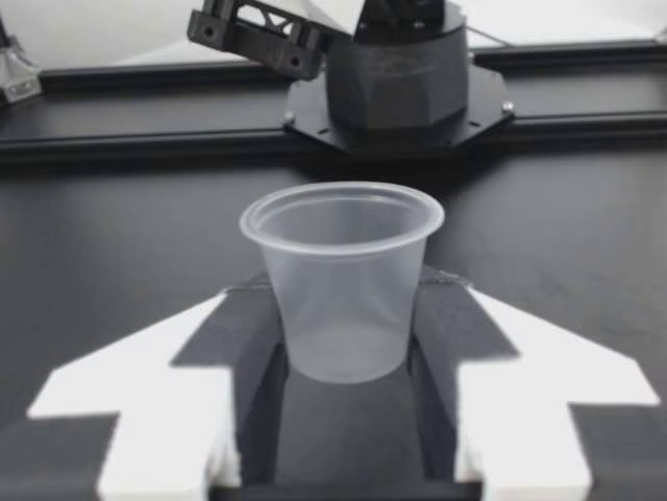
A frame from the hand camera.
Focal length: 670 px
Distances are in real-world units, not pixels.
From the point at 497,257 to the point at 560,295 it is 5.2 cm.
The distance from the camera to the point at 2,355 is 40.6 cm.
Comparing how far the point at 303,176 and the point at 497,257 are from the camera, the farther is the point at 303,176.
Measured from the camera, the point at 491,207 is 49.5 cm away.
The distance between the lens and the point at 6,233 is 51.5 cm.
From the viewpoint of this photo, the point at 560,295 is 41.3 cm away.
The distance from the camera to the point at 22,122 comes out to 67.7 cm.
